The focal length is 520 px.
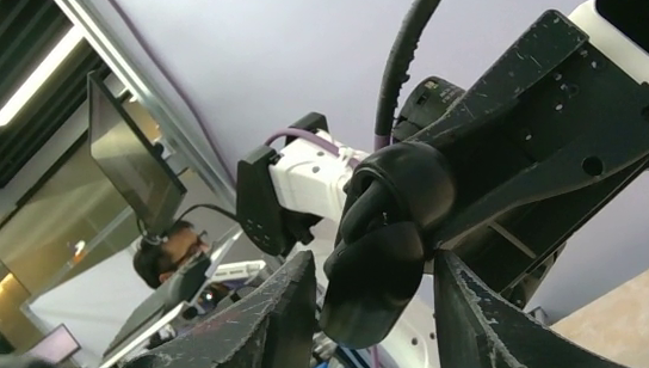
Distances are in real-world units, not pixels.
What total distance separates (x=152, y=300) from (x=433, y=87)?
0.784 meters

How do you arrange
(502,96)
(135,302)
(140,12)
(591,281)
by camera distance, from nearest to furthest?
(502,96)
(591,281)
(140,12)
(135,302)

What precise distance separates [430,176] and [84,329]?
3979 mm

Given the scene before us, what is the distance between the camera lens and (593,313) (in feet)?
2.168

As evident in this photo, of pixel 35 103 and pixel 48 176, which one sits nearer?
pixel 35 103

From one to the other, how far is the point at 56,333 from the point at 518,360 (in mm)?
4041

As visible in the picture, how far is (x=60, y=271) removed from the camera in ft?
13.415

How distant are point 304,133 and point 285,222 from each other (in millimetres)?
86

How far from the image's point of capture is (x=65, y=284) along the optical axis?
3761 millimetres

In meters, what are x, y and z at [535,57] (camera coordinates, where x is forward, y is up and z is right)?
(0.196, 0.050, 0.083)

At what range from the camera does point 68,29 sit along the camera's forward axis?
10.779ft

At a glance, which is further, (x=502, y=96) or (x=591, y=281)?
(x=591, y=281)

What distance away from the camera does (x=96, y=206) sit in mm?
4150

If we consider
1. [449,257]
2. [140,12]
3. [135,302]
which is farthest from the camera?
[135,302]

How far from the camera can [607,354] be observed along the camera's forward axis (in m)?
0.573

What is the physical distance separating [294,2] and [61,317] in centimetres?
353.1

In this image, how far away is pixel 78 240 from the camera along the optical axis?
4.225 m

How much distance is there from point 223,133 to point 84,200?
3708 millimetres

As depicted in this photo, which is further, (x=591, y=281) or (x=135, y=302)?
(x=135, y=302)

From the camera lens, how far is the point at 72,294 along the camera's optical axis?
3.737 metres

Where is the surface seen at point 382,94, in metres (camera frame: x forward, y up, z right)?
(0.206, 0.036, 0.024)

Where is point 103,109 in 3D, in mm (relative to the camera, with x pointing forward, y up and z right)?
(800, 109, -320)

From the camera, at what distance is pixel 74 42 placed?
3.438 m
